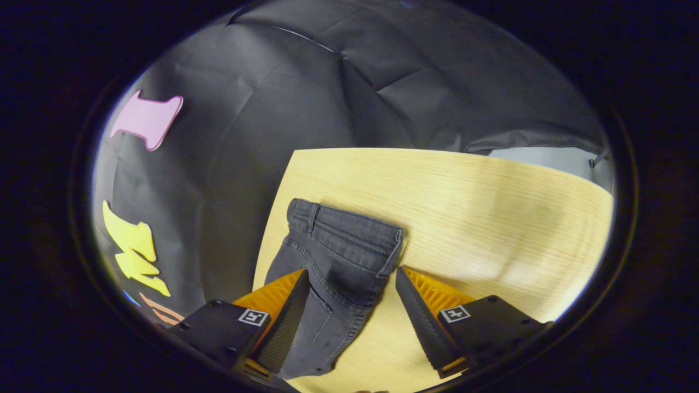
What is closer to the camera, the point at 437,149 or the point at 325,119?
the point at 325,119

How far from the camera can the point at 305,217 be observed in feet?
0.727

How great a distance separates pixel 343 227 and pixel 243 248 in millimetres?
377

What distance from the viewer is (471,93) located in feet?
1.430

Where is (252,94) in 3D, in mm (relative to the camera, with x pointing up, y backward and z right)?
(293, -296, -238)

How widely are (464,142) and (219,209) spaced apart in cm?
104.9

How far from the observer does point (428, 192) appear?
0.141m

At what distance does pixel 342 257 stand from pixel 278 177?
0.343 meters

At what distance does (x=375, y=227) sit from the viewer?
149mm

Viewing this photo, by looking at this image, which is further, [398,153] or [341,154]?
[341,154]

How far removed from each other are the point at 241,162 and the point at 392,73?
612 mm

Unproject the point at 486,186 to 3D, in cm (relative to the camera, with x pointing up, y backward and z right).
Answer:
(1.3, -10.3, 10.3)

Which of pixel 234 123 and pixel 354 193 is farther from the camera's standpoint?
pixel 234 123

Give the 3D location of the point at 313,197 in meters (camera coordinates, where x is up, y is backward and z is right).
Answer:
(0.007, -0.286, -0.061)

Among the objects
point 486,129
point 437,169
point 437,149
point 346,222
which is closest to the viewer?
point 437,169

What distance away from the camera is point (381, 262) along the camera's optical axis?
0.137 meters

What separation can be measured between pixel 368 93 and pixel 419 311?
0.719m

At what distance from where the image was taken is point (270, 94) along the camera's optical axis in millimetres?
327

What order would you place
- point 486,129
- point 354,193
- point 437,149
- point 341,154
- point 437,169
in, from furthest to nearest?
1. point 437,149
2. point 486,129
3. point 341,154
4. point 354,193
5. point 437,169

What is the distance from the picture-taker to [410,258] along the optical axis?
135 millimetres

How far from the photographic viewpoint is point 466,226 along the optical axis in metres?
0.109

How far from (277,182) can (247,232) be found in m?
0.173

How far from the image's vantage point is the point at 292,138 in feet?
1.360
